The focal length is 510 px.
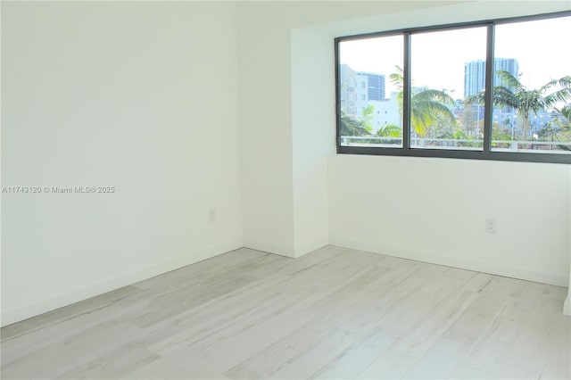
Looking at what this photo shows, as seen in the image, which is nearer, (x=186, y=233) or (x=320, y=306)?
(x=320, y=306)

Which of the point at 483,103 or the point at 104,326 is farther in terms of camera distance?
the point at 483,103

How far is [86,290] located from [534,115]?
350 centimetres

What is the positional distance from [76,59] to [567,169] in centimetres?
344

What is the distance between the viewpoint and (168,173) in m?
4.08

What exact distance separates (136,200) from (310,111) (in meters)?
1.69

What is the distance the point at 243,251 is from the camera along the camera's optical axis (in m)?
4.68

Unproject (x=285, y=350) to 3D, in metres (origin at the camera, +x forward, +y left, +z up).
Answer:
(2.77, 0.00, -0.88)

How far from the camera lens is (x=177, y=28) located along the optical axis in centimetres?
404

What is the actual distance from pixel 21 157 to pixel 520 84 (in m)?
3.51

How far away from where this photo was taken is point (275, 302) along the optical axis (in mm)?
3455

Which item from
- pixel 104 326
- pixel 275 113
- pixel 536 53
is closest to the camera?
pixel 104 326

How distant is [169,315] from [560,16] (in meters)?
3.39

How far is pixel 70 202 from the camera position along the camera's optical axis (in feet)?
11.2

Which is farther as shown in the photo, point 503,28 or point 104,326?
point 503,28

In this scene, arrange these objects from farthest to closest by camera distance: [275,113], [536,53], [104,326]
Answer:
[275,113]
[536,53]
[104,326]

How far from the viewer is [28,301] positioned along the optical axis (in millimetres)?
3234

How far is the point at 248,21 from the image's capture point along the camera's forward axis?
14.7 feet

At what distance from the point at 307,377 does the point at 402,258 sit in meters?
2.12

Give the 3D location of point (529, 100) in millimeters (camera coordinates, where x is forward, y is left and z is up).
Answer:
(3779, -1821, 669)

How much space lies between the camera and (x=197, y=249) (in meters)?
4.39

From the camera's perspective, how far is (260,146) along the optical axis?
15.0 feet

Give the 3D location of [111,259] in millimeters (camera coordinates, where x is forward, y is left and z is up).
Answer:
(3711, 1272, -507)
